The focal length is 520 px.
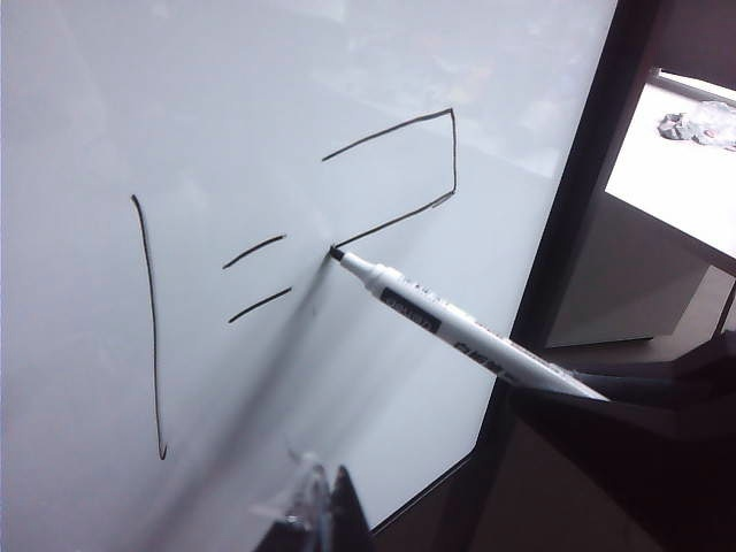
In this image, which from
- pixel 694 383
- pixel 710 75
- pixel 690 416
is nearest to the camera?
pixel 690 416

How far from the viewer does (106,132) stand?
151 millimetres

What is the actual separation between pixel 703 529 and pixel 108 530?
240 mm

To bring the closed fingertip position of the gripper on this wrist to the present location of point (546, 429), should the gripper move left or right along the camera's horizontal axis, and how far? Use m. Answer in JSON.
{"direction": "right", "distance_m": 0.075}

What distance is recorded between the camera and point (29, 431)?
0.601 ft

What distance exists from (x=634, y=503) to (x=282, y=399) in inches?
6.45

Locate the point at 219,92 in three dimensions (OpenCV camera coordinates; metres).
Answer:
(-0.050, -0.059, 0.166)

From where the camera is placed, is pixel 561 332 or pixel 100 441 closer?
pixel 100 441

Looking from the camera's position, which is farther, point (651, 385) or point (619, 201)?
point (619, 201)

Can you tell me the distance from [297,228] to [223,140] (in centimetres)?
5.1

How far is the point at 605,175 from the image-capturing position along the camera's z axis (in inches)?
13.72

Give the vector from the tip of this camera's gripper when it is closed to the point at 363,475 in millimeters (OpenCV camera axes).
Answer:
(-1, 108, 289)

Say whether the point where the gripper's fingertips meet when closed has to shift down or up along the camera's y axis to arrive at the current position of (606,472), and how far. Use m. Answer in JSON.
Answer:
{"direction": "down", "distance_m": 0.033}

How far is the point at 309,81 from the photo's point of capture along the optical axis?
186 mm

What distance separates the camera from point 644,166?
93.7 cm

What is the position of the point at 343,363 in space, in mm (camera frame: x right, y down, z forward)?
(-19, 48, 290)

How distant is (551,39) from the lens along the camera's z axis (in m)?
0.267

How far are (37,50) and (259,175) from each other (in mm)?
76

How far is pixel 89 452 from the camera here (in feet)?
0.674

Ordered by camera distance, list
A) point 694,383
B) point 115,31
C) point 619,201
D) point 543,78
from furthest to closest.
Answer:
point 619,201
point 543,78
point 694,383
point 115,31

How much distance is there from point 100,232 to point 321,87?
9.0cm

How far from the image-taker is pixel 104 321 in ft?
0.591

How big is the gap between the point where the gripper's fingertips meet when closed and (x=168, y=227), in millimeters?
117

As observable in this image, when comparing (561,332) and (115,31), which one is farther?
(561,332)

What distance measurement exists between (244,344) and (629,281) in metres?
1.482

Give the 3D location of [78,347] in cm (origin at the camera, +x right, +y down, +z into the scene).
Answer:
(-10.2, 2.4, 17.9)

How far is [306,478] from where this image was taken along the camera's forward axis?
0.330 meters
